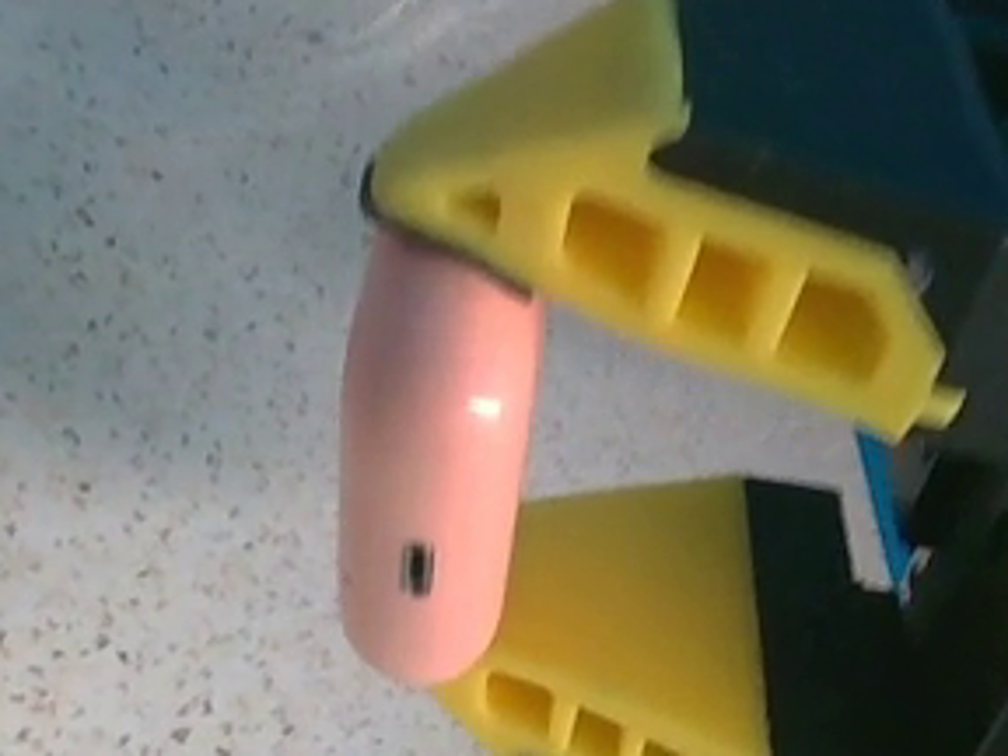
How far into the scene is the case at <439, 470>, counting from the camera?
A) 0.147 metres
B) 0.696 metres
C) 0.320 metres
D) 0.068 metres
A
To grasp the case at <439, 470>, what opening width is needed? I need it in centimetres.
2.1 centimetres.
